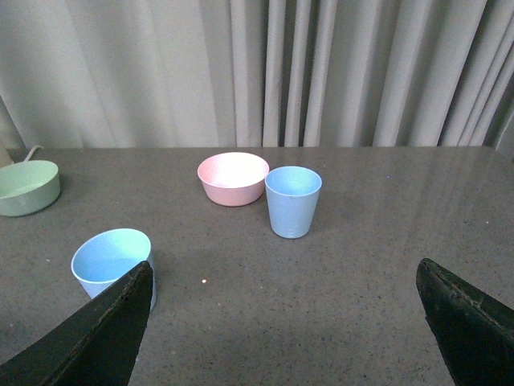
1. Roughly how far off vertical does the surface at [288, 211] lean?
~8°
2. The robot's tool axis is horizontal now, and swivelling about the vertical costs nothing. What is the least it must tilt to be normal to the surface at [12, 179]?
~31°
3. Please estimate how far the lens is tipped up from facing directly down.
~57°
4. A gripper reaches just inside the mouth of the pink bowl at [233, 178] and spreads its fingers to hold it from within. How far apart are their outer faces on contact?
~115 mm
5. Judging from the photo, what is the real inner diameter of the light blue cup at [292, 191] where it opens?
~71 mm
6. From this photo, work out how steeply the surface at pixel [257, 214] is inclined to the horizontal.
~0°
